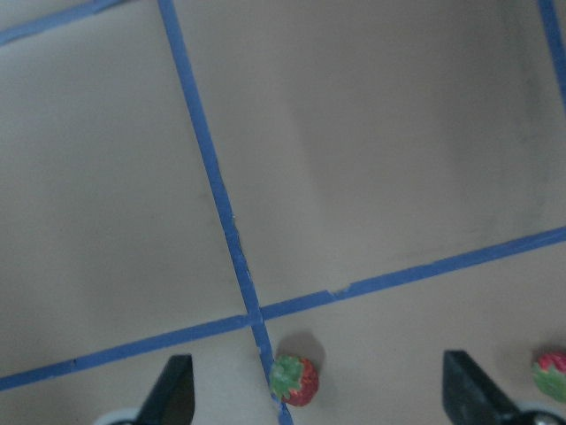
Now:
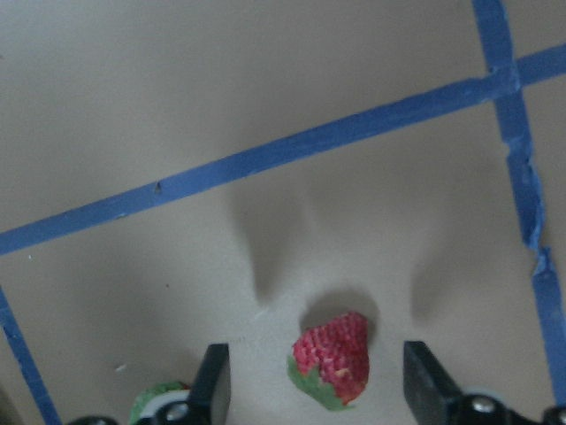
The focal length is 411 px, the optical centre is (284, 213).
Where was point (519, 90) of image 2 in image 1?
[263, 322]
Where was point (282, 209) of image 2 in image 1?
[144, 377]
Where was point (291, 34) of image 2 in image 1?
[149, 288]
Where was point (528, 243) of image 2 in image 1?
[274, 399]
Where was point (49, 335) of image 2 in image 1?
out of view
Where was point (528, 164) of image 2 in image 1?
[271, 357]
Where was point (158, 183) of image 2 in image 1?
[74, 360]
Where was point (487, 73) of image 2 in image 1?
[247, 313]
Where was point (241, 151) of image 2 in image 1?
[122, 345]
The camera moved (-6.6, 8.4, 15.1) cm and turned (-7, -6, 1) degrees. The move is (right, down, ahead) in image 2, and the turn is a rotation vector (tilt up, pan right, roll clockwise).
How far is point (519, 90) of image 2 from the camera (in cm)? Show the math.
Same point in image 1: (263, 322)
Lens distortion: small
With the camera's turn undone = (263, 322) rotated by (7, 6, -1) degrees = (308, 270)
Shift in x = 308 − 519 = -211 px
Pixels from centre = 308 − 284 = 24 px
Depth = (focal length × move right − pixels from centre × move ahead) ÷ shift = (411 × (-6.6) − 24 × 15.1) ÷ (-211) = (-2712.6 − 362.4) ÷ (-211) = -3075 ÷ (-211) = 14.6 cm
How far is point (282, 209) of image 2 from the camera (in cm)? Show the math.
Same point in image 1: (144, 377)
Lens distortion: small
With the camera's turn undone = (144, 377) rotated by (7, 6, -1) degrees = (197, 319)
Shift in y = 319 − 209 = 110 px
Pixels from centre = 319 − 213 = 106 px
Depth = (focal length × move down − pixels from centre × move ahead) ÷ shift = (411 × 8.4 − 106 × 15.1) ÷ 110 = (3452.4 − 1600.6) ÷ 110 = 1851.8 ÷ 110 = 16.8 cm
